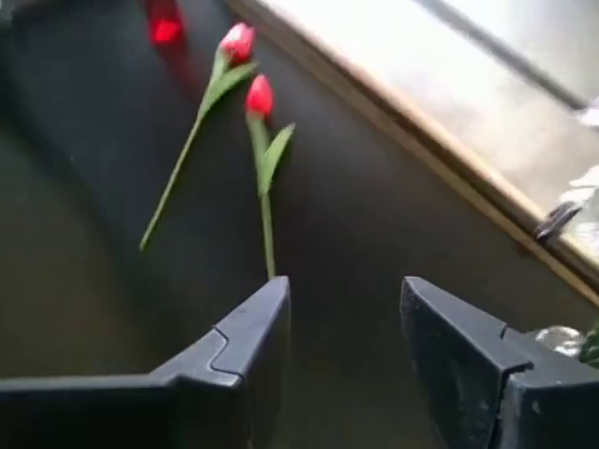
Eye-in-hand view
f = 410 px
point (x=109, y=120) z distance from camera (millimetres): 528
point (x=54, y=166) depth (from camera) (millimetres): 498
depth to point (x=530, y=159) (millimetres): 1567
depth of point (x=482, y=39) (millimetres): 1820
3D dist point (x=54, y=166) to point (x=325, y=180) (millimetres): 328
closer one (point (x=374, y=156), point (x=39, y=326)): point (x=39, y=326)
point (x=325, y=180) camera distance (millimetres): 506
